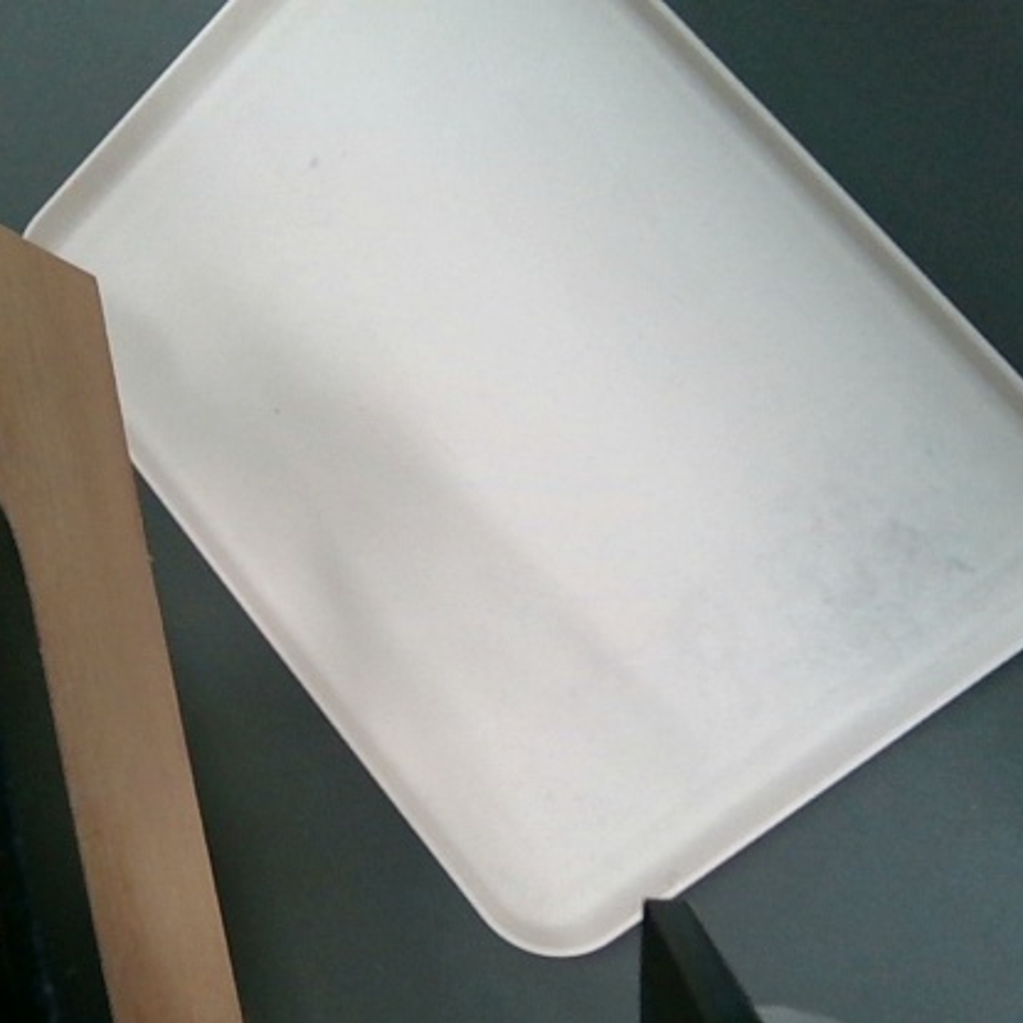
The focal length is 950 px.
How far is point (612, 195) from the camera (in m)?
0.356
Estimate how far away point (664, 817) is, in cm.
36.2
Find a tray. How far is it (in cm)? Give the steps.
Position in the image: (615, 481)
Edges: (251, 615), (825, 176)
Size in pixels = sqrt((825 - 251)^2 + (615 - 176)^2) = 723 px
Real size: about 27.3 cm
Distance = focal length * real size / size in pixels = 950 * 27.3 / 723 = 35.9 cm
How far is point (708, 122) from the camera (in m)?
0.346
